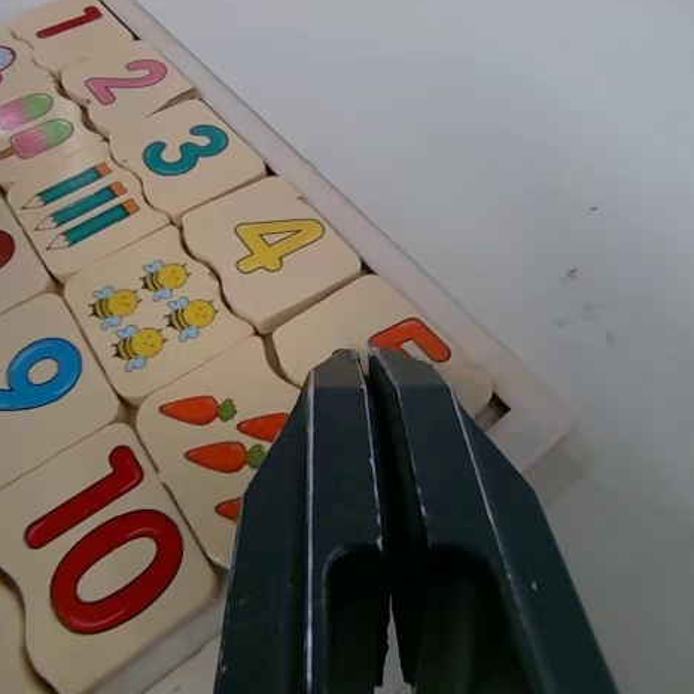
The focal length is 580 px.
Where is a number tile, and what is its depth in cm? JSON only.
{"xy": [107, 593], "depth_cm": 8.8}
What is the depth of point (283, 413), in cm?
10.4
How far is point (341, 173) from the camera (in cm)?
14.2
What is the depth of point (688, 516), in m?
0.09
